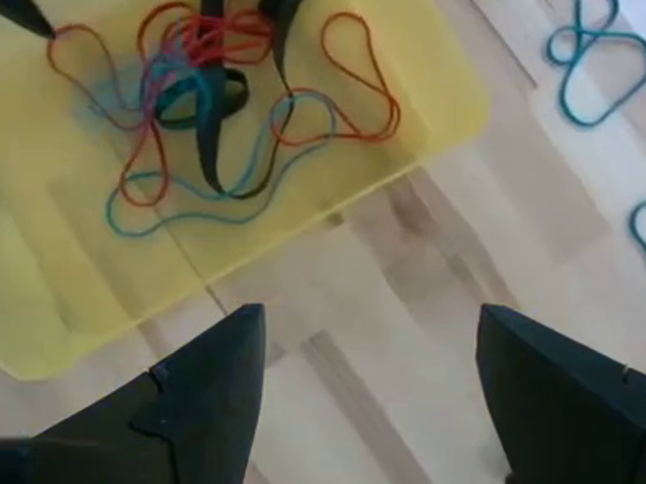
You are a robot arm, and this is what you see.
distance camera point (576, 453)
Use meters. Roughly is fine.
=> 0.08
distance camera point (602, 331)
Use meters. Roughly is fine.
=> 0.31
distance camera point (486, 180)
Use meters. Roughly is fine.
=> 0.32
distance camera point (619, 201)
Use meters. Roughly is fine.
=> 0.32
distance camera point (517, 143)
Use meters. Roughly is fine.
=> 0.32
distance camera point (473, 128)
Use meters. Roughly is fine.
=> 0.31
